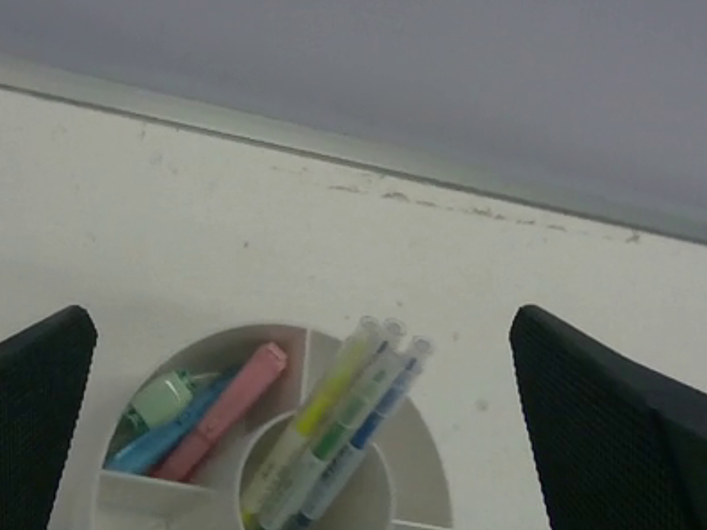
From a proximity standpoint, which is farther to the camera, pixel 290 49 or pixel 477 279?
pixel 477 279

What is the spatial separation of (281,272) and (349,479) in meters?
0.178

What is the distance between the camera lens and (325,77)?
0.457m

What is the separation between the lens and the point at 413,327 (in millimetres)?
447

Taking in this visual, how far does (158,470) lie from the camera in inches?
11.00

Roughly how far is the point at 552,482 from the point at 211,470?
0.543 feet

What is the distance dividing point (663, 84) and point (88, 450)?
433mm

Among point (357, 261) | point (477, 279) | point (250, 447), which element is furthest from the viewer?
point (477, 279)

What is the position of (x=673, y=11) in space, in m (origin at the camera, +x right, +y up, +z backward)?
(0.196, 0.155, -0.423)

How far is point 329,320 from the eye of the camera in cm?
42.1

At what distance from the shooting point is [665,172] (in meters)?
0.592

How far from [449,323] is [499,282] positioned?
6.0 cm

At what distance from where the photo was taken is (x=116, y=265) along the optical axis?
373 mm

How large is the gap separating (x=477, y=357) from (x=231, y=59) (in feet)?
0.817

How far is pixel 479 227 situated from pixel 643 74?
0.153m

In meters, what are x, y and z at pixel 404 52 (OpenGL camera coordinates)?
(0.032, 0.136, -0.441)

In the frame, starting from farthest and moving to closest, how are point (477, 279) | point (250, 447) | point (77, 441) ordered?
1. point (477, 279)
2. point (77, 441)
3. point (250, 447)

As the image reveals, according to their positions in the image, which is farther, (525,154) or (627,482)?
(525,154)

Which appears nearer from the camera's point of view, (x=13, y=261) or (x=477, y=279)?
(x=13, y=261)

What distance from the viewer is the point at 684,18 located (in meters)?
0.429

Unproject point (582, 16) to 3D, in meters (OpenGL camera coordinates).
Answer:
(0.140, 0.151, -0.421)

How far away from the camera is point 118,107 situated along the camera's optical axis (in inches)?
16.87

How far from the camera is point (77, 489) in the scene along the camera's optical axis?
31.8 cm
